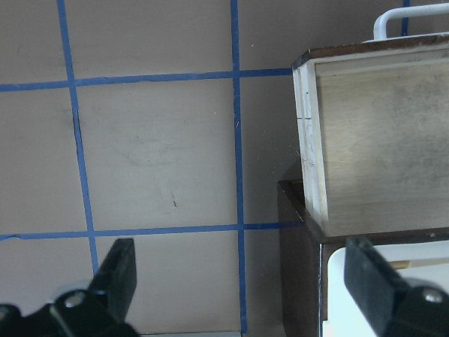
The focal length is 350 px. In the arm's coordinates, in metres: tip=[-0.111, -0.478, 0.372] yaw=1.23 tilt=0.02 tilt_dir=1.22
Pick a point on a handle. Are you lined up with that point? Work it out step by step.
Handle: at (438, 9)
Where the gripper would land: (224, 130)
Offset right in the image ≈ 0.219 m
Offset up in the image ≈ 0.138 m
Image right, in the arm's axes = (cos(yaw), sin(yaw)) = (cos(1.23), sin(1.23)) = (0.334, 0.942)
Image up, in the arm's axes = (-sin(yaw), cos(yaw)) = (-0.942, 0.334)
Move = offset right × image right + offset up × image up = 0.219 × (0.334, 0.942) + 0.138 × (-0.942, 0.334) = (-0.057, 0.252) m
Target = tip + move = (-0.111, -0.478) + (-0.057, 0.252) = (-0.168, -0.226) m
Distance to move = √((-0.057)² + 0.252²) = 0.258 m
Lined up (within 0.02 m)? 0.258 ≥ 0.02, so no
